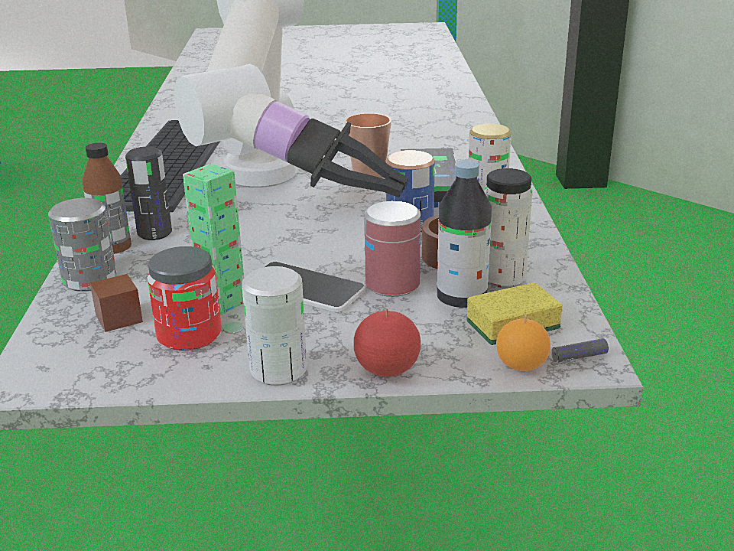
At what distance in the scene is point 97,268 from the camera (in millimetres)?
1192

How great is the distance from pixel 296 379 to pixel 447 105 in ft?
3.508

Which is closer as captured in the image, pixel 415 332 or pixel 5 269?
pixel 415 332

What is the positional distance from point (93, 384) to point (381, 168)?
47.4 centimetres

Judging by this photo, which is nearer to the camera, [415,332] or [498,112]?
[415,332]

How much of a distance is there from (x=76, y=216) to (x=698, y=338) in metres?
2.010

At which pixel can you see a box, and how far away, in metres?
(217,227), 1.089 metres

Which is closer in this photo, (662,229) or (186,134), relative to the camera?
(186,134)

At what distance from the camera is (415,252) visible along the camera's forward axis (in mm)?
1158

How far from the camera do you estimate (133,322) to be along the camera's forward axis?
112.2cm

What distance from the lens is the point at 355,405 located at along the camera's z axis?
985 mm

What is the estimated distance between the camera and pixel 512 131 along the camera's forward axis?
3982 mm

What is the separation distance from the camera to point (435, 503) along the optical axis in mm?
2011

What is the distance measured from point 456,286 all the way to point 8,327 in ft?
6.612

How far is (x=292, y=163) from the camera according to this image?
1216mm

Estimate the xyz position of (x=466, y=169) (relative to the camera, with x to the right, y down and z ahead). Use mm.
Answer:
(121, -129, 1078)

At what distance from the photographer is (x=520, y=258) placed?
1.171 m

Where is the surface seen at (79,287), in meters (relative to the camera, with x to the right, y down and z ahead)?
(-0.389, 0.016, 1.196)
